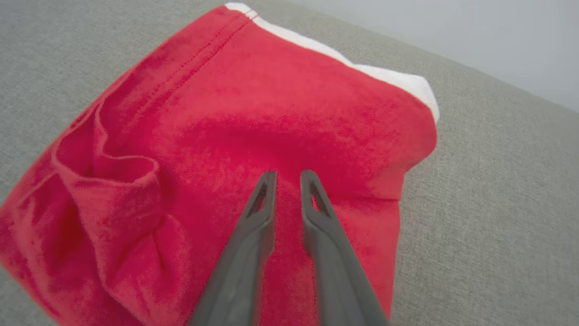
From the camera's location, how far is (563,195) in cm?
18.9

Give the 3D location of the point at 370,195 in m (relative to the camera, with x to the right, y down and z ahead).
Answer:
(0.042, 0.017, 0.134)

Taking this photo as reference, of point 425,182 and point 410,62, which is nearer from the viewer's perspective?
point 425,182

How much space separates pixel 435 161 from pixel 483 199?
0.041m

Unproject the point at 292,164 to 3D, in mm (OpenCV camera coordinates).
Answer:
(2, 1, 126)

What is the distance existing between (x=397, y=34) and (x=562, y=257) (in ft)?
1.294

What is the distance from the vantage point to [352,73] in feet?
0.443

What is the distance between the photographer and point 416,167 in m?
0.185

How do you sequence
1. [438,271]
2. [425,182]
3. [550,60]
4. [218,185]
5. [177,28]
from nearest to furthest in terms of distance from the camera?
[218,185] < [438,271] < [425,182] < [177,28] < [550,60]

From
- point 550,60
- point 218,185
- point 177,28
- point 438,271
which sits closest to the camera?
point 218,185

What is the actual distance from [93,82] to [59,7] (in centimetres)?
11.7

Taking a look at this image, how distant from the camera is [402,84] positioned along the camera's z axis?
0.442ft

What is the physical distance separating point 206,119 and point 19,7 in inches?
10.53

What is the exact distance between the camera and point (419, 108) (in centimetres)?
13.2

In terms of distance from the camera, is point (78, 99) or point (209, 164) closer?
point (209, 164)

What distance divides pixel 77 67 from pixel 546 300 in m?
0.356

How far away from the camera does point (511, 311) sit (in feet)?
0.459

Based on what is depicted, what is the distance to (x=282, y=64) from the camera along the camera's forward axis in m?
0.139

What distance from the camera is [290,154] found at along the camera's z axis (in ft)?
0.411

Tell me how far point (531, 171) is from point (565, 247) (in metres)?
0.061

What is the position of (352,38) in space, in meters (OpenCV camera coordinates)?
(0.065, -0.129, 0.274)

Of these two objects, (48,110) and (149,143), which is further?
(48,110)

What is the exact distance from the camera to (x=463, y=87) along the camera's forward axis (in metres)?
0.252
